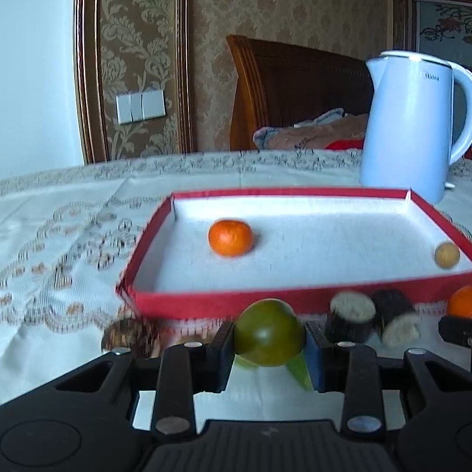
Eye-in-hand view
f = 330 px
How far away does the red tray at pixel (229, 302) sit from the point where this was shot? The distance between the lens and the red tray at pixel (229, 302) is 23.1 cm.
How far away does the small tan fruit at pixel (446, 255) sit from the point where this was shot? The distance between the lens and the small tan fruit at pixel (446, 255) is 29.4 cm.
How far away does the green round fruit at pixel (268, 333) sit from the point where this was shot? The distance between the lens and the green round fruit at pixel (268, 333) is 13.7 cm.
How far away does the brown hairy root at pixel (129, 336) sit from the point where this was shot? The distance between the lens and the brown hairy root at pixel (129, 336) is 20.0 cm.
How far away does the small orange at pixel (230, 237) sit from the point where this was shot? The distance between the lens and the small orange at pixel (230, 237) is 30.7 cm.
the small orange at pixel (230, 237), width A grasp on the small orange at pixel (230, 237) requires a jaw opening of about 4.7 cm.
